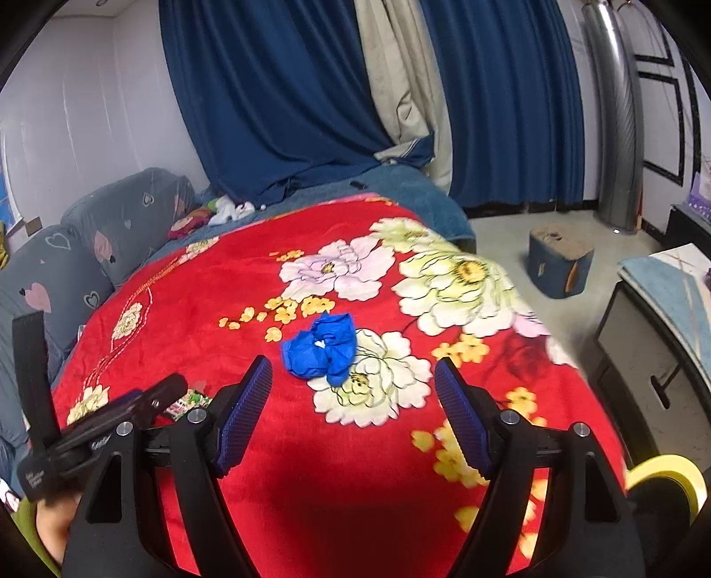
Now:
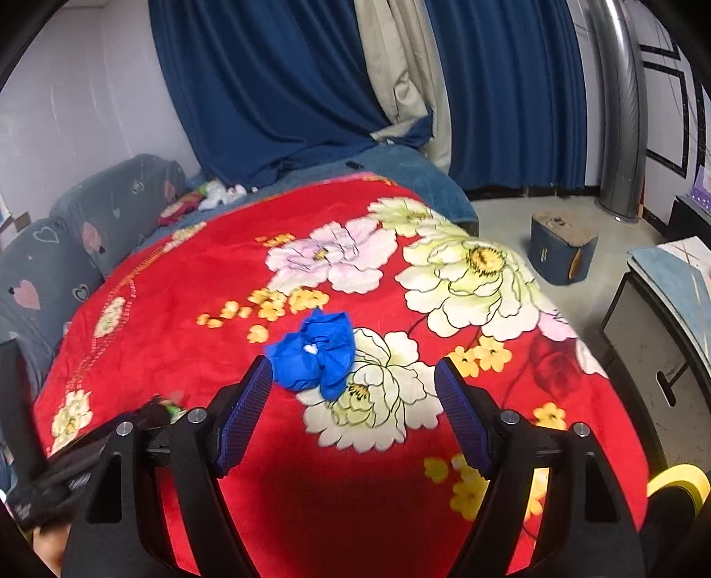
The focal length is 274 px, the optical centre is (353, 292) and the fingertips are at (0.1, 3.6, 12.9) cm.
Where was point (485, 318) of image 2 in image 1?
[466, 319]
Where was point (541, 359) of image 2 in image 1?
[514, 352]
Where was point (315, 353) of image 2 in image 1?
[324, 347]
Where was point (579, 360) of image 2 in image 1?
[548, 353]
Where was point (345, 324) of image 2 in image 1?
[349, 323]
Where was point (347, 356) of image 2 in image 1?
[350, 350]
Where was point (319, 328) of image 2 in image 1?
[327, 327]
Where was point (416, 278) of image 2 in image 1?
[409, 287]
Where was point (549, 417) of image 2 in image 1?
[520, 399]
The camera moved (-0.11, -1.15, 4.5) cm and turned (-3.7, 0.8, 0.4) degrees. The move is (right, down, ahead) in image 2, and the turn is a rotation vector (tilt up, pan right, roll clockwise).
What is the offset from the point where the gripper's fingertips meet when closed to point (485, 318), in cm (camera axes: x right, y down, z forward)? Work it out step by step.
In image 1: (466, 319)
Lens distortion: too large to triangulate
Depth by eye ≈ 20.0 cm
Right of the camera ≈ 10.6 cm
Down from the camera ≈ 2.1 cm
Offset = (right, down, depth) - fingertips = (10.6, 2.1, 20.0) - (0.1, 3.6, 12.9) = (10.5, -1.5, 7.1) cm
Would the fingertips close on that exact spot? no
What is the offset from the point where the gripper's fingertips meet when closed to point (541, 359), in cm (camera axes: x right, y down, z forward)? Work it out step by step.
In image 1: (514, 352)
Lens distortion: too large to triangulate
Depth by eye ≈ 15.8 cm
Right of the camera ≈ 13.5 cm
Down from the camera ≈ 4.9 cm
Offset = (right, down, depth) - fingertips = (13.5, 4.9, 15.8) - (0.1, 3.6, 12.9) = (13.4, 1.3, 2.9) cm
Would the fingertips close on that exact spot? no
